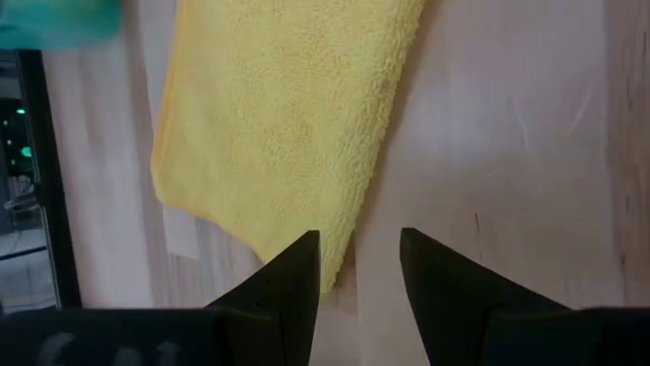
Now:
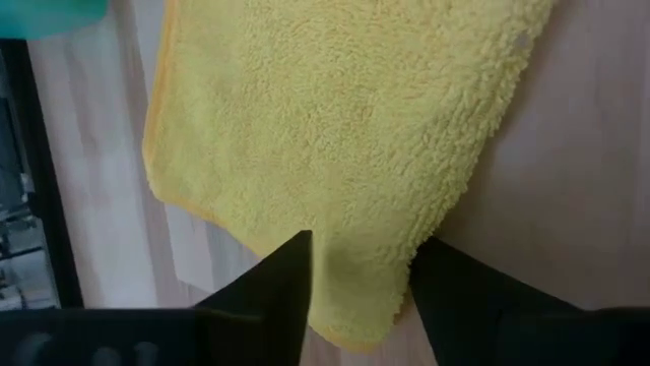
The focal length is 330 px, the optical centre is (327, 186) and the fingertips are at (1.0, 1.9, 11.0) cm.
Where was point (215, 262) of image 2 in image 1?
[200, 239]
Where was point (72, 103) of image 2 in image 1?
[82, 110]
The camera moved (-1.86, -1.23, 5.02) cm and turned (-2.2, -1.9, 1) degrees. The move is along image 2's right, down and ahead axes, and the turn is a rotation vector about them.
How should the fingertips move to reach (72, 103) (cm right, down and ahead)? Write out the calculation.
In image 1: (82, 110)
Lens distortion: small
Corrected for the turn = (82, 110) rotated by (2.2, 1.9, -1) degrees = (95, 103)
Parallax in x = 95 - 72 = 23 px
Pixels from centre = 95 - 327 = -232 px
Depth = (focal length · move right - pixels from centre · move ahead) / parallax = (330 · (-1.86) - (-232) · 5.02) / 23 = (-613.8 - (-1164.64)) / 23 = 550.84 / 23 = 23.9 cm
Right of the camera ≈ -18.8 cm
Down from the camera ≈ -6.2 cm
From the fingertips = (right, down, depth) - fingertips = (-18.8, -6.2, 23.9) - (1.0, 1.9, 11.0) = (-19.8, -8.1, 12.9) cm
Would the fingertips close on that exact spot? no
